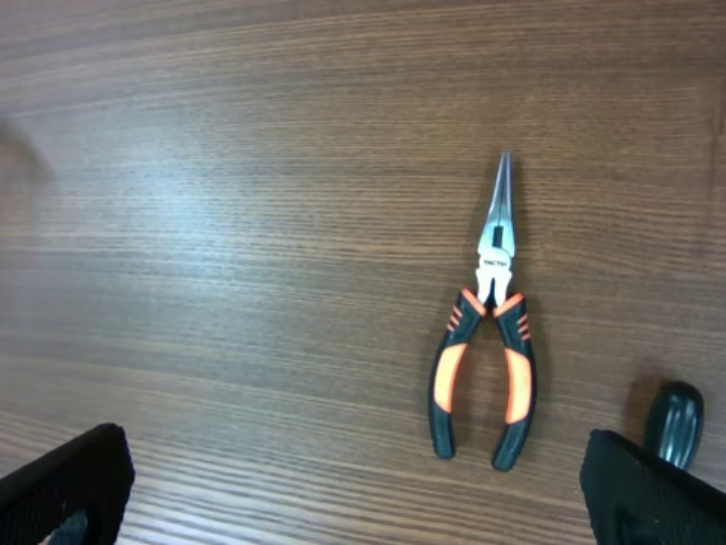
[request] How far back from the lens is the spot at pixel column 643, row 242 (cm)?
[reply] 25.2 cm
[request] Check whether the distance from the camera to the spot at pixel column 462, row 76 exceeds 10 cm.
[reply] yes
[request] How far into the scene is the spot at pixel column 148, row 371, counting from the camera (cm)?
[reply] 32.4 cm
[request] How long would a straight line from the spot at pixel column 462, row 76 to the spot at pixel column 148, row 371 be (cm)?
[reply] 27.1 cm
